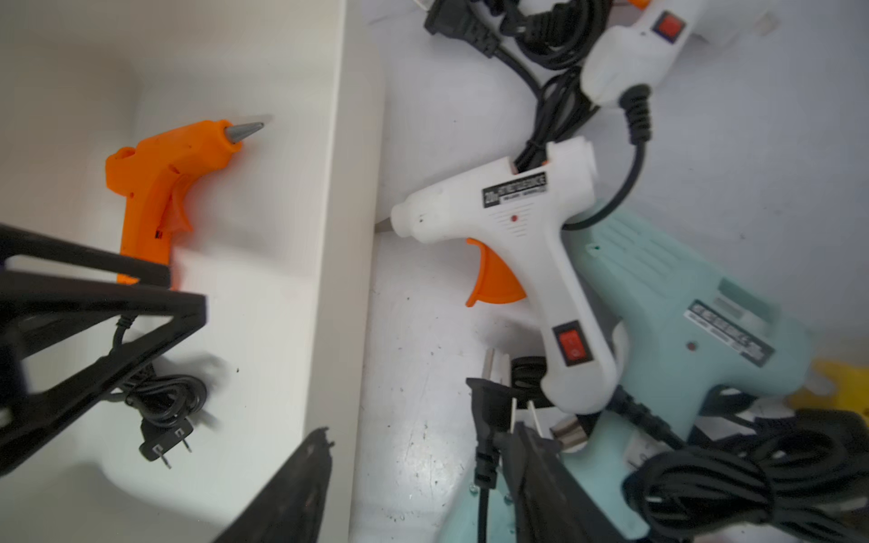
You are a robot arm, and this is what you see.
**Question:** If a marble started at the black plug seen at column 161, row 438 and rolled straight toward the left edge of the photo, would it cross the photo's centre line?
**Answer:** No

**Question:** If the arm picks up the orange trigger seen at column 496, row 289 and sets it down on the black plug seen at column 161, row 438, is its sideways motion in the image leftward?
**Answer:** Yes

